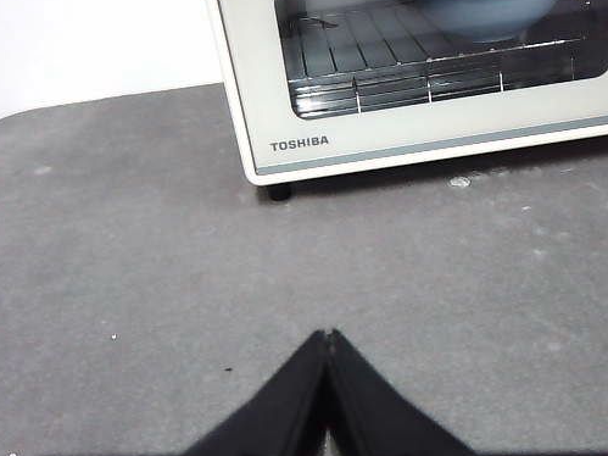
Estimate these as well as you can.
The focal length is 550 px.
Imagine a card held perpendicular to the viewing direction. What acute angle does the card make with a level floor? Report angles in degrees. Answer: approx. 58°
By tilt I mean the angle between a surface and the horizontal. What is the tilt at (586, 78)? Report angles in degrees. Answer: approx. 84°
